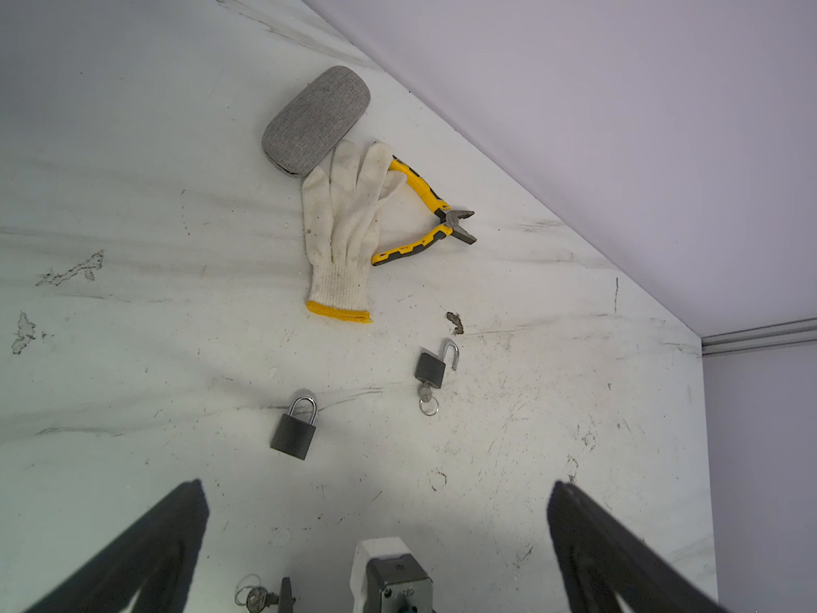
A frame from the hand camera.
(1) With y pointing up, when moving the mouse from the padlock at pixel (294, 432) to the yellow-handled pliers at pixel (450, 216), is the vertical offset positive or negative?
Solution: positive
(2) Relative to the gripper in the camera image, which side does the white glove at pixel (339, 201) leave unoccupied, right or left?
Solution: right
